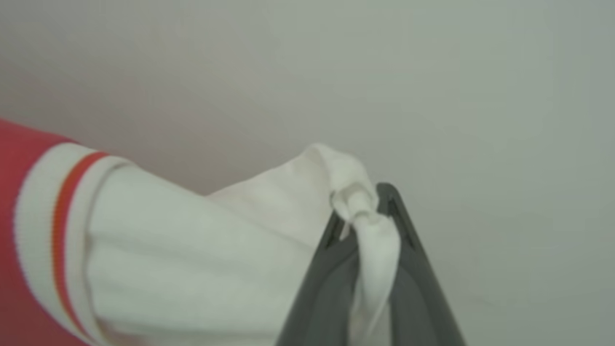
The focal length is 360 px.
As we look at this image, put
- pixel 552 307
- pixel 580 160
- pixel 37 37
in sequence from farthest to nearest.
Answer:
pixel 552 307 > pixel 37 37 > pixel 580 160

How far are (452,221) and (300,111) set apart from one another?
15.4 cm

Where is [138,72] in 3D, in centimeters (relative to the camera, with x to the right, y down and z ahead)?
(-11.7, -7.0, 26.8)

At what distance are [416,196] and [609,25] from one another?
171 mm

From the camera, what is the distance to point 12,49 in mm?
278

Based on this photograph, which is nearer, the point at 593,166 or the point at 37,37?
the point at 593,166

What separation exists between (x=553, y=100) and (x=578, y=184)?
3.04 inches

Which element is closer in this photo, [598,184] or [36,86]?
[598,184]

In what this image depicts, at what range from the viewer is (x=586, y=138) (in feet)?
0.73

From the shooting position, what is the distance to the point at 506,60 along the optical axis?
21.0cm

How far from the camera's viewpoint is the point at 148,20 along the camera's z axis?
246 mm

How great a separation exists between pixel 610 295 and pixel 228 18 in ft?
1.33

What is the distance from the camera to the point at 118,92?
0.28 meters

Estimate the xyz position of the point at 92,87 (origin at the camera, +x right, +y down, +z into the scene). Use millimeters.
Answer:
(-156, -62, 282)

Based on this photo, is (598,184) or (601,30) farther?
(598,184)

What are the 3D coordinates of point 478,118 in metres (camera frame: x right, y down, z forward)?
(0.118, -0.039, 0.233)

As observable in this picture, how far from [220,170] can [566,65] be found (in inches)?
10.31

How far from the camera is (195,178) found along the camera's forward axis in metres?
0.31

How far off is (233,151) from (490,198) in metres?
0.21

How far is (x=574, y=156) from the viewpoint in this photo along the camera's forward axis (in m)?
0.23

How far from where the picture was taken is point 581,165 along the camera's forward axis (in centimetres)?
23.5

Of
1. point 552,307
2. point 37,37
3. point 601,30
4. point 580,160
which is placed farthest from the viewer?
point 552,307

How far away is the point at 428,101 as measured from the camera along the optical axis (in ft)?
0.77
